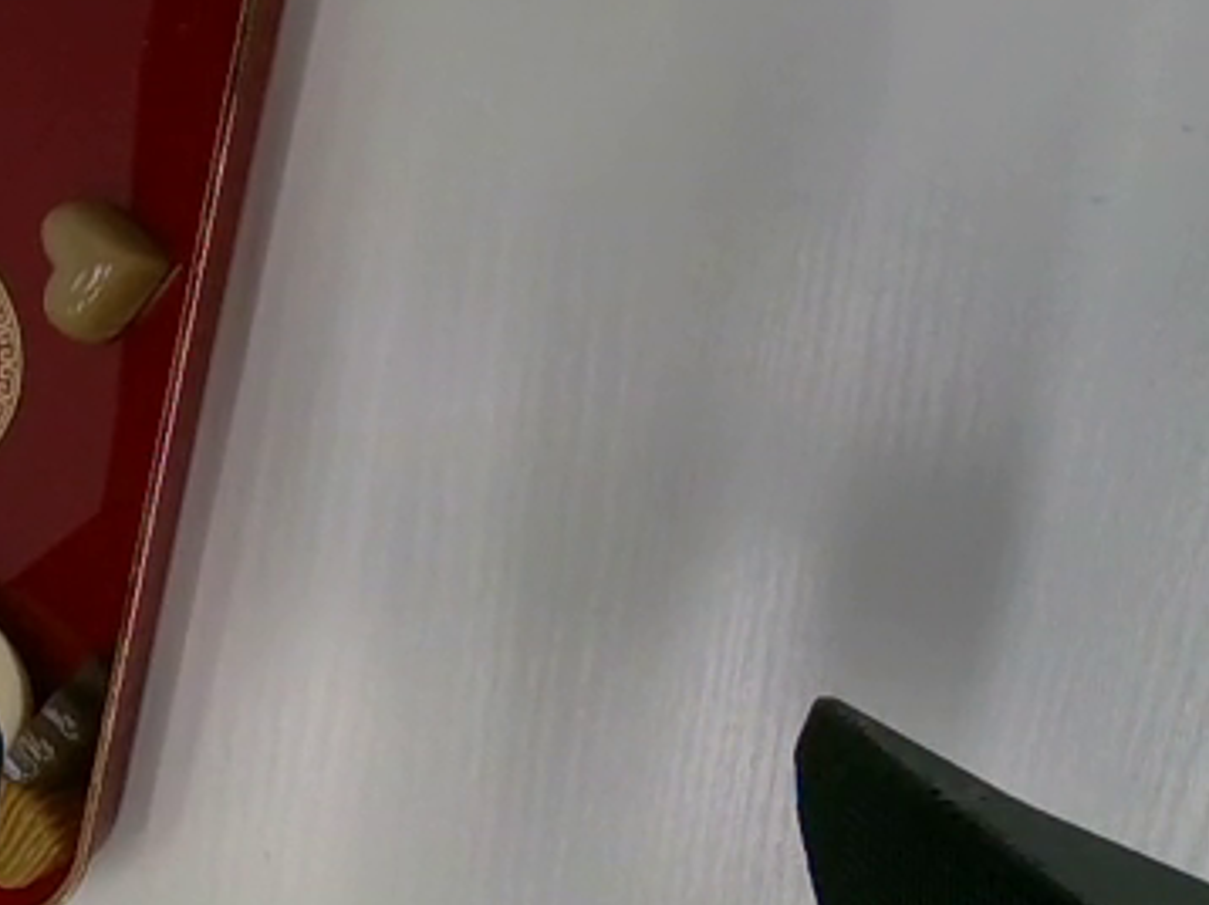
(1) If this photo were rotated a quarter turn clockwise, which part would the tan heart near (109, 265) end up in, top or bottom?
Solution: top
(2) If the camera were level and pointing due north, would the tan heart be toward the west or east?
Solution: west
